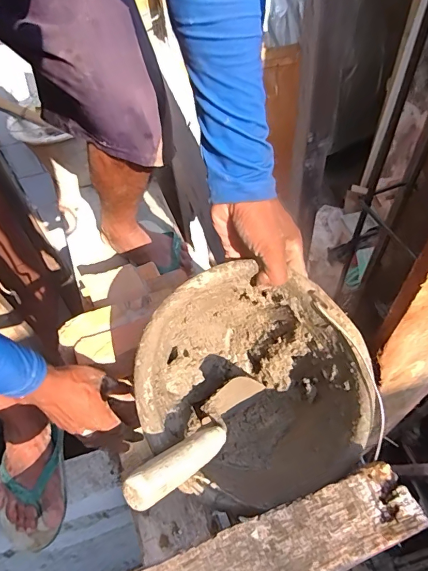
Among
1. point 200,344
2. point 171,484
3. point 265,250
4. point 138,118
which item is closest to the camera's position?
point 171,484

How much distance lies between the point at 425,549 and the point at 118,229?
2.111 meters

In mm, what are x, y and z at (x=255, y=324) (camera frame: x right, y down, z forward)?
(56, 53, 554)

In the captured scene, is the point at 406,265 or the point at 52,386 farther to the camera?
the point at 406,265

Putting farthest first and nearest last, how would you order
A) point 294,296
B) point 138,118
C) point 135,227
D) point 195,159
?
point 195,159 → point 135,227 → point 138,118 → point 294,296

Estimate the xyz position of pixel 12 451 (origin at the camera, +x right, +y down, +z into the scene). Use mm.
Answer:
(-331, 272, 662)

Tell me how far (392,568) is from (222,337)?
6.847 feet

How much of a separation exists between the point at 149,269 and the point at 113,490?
392 millimetres

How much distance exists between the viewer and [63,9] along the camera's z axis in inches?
16.11

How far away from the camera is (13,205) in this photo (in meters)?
2.073

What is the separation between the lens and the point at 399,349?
451 millimetres

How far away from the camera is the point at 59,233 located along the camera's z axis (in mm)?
2469

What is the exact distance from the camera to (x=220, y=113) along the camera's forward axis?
37.0 cm

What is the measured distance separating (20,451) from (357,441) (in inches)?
20.94

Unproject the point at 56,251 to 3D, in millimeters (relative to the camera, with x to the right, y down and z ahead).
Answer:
(-967, -210, 2466)

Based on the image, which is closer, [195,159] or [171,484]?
[171,484]

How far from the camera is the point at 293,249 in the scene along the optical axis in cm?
43.3

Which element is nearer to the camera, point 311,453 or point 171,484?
point 171,484

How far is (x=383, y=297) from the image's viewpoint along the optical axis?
0.667 metres

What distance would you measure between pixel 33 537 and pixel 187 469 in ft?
1.488

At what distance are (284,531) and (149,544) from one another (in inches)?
13.24

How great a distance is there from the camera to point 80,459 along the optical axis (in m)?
0.706

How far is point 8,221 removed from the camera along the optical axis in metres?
2.020
